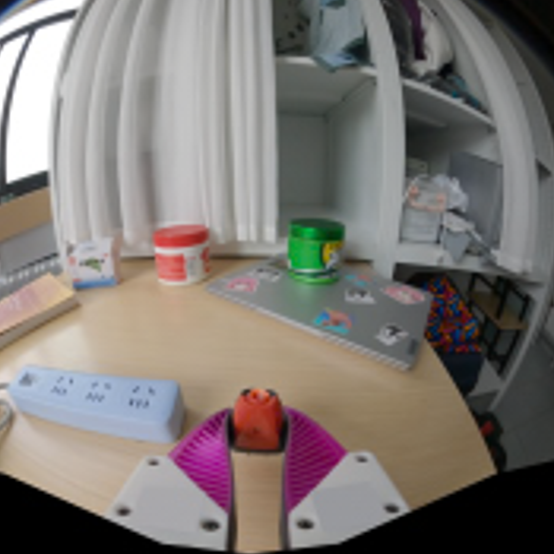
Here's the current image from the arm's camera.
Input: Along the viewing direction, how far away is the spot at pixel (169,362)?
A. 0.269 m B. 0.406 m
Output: A.
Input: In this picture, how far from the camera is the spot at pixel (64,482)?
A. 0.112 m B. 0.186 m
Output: A.
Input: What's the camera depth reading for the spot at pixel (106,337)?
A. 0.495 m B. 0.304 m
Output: B.
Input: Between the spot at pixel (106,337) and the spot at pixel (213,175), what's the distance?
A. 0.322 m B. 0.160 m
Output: A.
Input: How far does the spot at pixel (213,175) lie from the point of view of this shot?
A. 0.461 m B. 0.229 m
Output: A.
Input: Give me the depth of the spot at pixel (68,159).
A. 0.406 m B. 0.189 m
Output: A.
